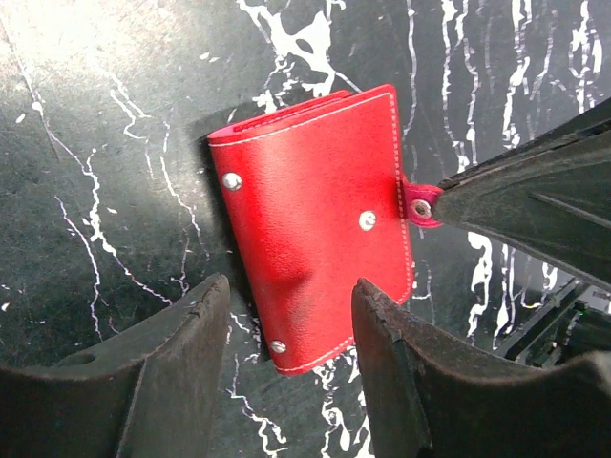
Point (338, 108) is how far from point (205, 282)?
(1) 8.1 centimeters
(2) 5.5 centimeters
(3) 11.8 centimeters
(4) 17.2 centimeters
1
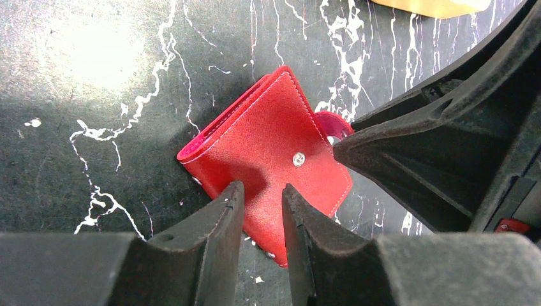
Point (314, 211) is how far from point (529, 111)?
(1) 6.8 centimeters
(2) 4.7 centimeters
1
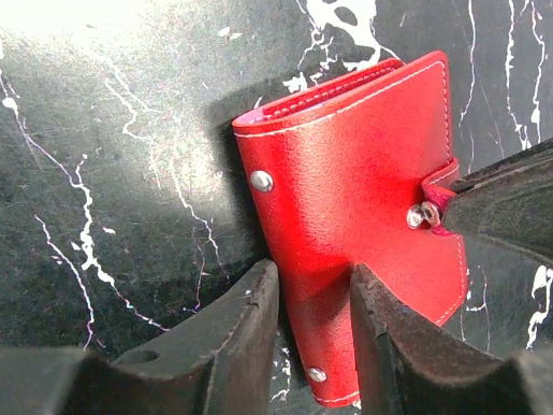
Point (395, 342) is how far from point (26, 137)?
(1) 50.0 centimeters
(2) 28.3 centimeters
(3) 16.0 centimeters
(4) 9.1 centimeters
4
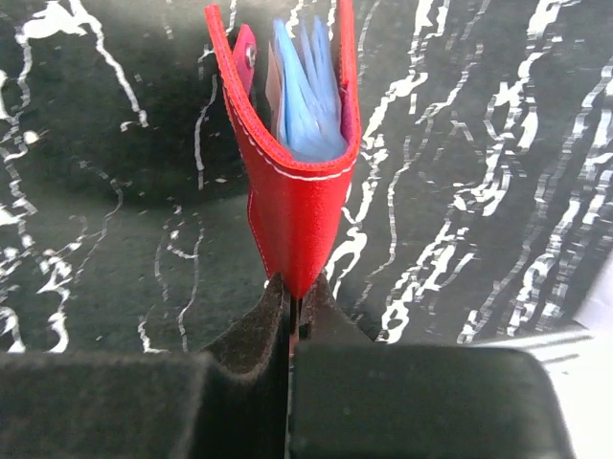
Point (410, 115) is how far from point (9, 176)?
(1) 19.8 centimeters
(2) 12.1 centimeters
1
